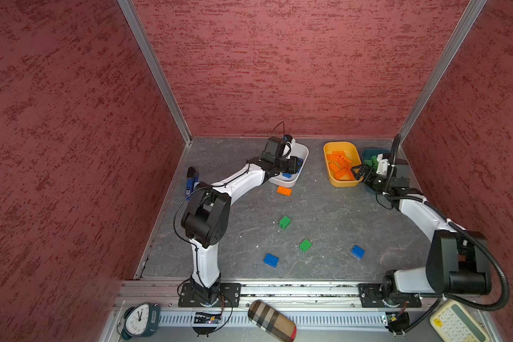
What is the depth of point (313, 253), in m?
0.849
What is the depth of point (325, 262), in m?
0.829
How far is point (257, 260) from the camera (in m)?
0.831
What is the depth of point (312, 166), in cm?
112.0
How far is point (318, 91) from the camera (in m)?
1.031
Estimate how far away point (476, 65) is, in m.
0.786
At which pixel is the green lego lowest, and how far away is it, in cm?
(306, 245), 85.9 cm
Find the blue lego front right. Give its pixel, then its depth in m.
(357, 251), 0.856 m
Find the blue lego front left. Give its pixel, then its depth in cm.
(271, 260), 81.3 cm
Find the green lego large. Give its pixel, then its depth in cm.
(284, 221), 90.4 cm
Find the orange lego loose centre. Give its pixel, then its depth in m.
(341, 159), 1.120 m
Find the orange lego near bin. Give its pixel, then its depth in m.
(342, 154), 1.152 m
